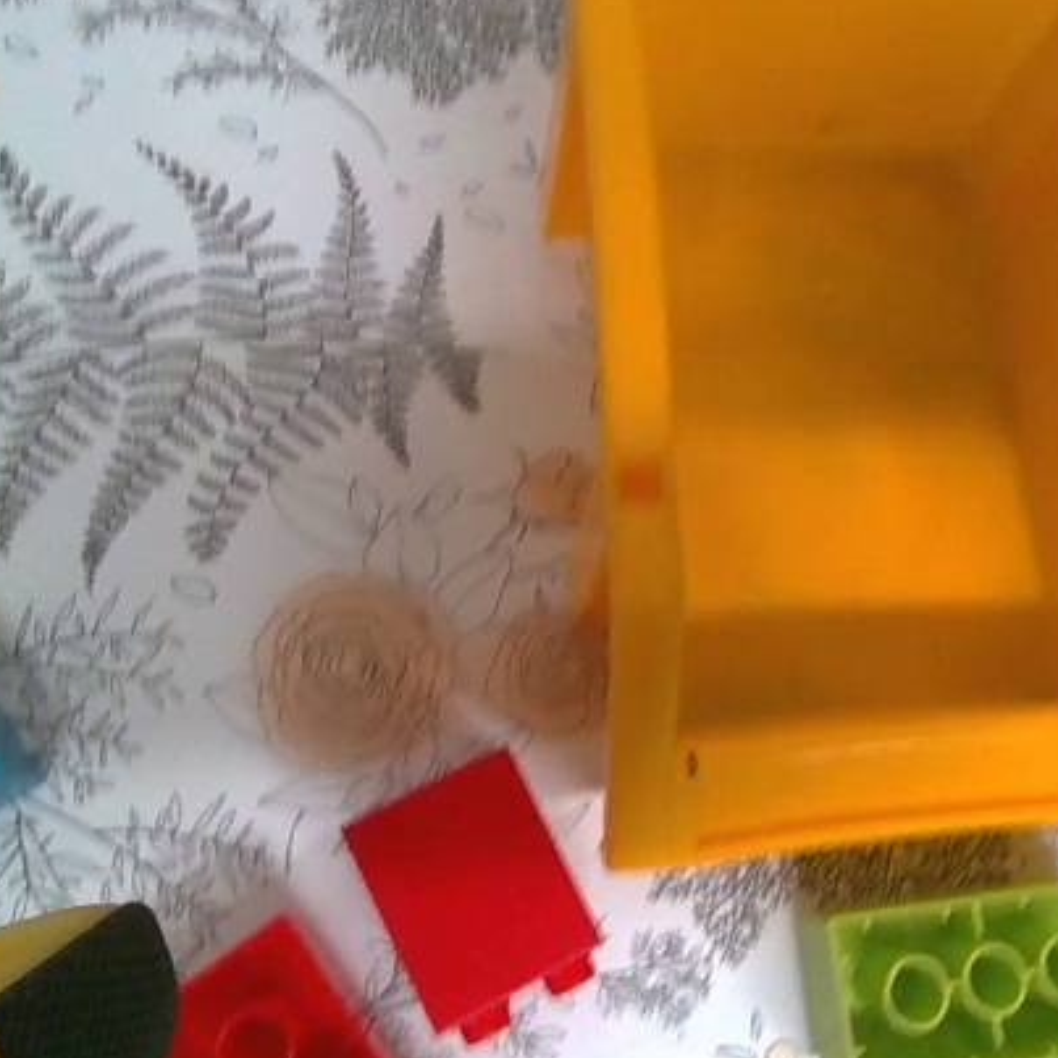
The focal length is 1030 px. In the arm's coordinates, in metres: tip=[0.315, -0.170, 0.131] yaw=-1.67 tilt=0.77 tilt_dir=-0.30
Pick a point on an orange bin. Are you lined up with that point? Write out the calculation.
Orange bin: pixel (977, 290)
Spot straight below the gripper: (566, 920)
Error right in the image ≈ 0.103 m
Error up in the image ≈ 0.146 m
Image right, in the arm's axes = (cos(yaw), sin(yaw)) = (cos(-1.67), sin(-1.67)) = (-0.099, -0.995)
Image up, in the arm's axes = (-sin(yaw), cos(yaw)) = (0.995, -0.099)
Move = error right × image right + error up × image up = 0.103 × (-0.099, -0.995) + 0.146 × (0.995, -0.099) = (0.135, -0.117) m
Goal = tip + move = (0.315, -0.170) + (0.135, -0.117) = (0.450, -0.287) m
Length of the move = √(0.135² + (-0.117)²) = 0.179 m
Lined up (within 0.02 m)? 0.179 ≥ 0.02, so no
